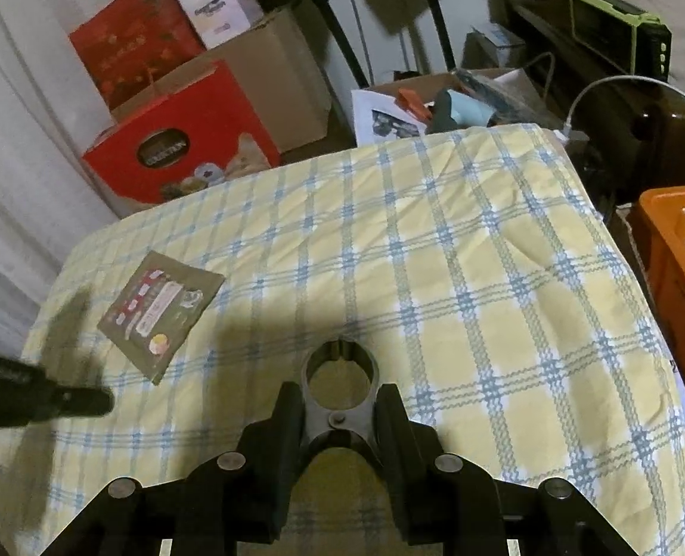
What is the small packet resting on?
The packet is lying on the cloth-covered table.

am i right that the spot at pixel (163,118) is further from camera than the checked worktop seen at (466,283)
Return JSON.
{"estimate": true}

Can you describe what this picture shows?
A gripper reaches over a table with a checked cloth and a small packet on it, with boxes and assorted clutter behind.

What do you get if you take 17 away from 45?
28

In terms of distance to the camera, which is greater: the point seen at (338,378) or the spot at pixel (105,247)? Return JSON.
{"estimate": "spot at pixel (105,247)"}

Could you estimate how far the spot at pixel (149,272) is from the camera? Give it in metres. Return JSON.
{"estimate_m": 0.287}

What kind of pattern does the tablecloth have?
It has a checked pattern of blue and white lines on pale yellow.

